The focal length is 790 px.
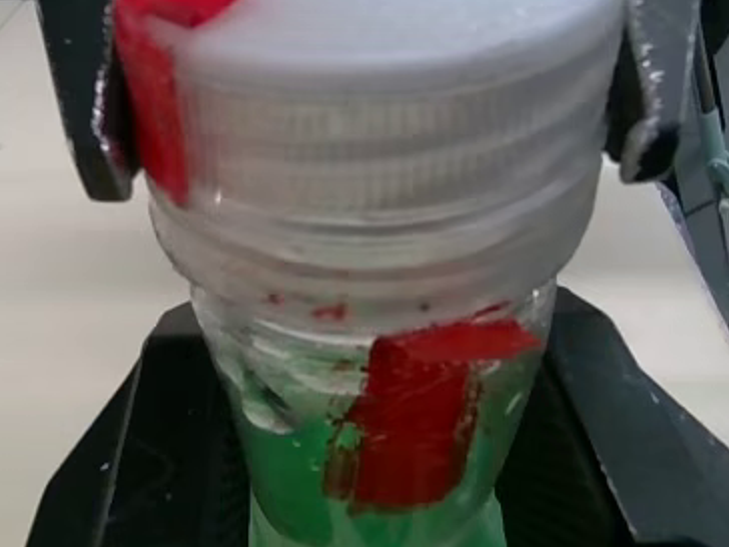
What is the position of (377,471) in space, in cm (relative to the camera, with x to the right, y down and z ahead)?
(0.1, 1.6, 6.5)

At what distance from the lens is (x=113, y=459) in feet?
0.202

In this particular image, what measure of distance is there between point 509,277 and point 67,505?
0.038 m

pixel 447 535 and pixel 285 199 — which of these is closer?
pixel 285 199

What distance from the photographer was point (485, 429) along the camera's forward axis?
0.216ft

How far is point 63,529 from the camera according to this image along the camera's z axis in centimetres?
5.9

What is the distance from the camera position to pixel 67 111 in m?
0.060

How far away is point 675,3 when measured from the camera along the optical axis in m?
0.063

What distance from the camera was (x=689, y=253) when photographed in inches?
13.18

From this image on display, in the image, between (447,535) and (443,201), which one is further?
(447,535)

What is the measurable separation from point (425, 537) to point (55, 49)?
0.174 feet

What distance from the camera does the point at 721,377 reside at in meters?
0.285

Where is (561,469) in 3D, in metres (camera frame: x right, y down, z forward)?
(0.015, 0.015, 0.065)

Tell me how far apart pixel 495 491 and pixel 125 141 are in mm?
47

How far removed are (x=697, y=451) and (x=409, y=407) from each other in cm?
2.3

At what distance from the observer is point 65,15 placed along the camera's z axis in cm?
6.2

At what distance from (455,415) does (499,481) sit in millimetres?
17

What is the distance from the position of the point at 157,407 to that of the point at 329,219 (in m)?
0.024

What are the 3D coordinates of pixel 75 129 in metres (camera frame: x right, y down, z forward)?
(-0.023, -0.011, 0.059)

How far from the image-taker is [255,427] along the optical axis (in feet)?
0.215
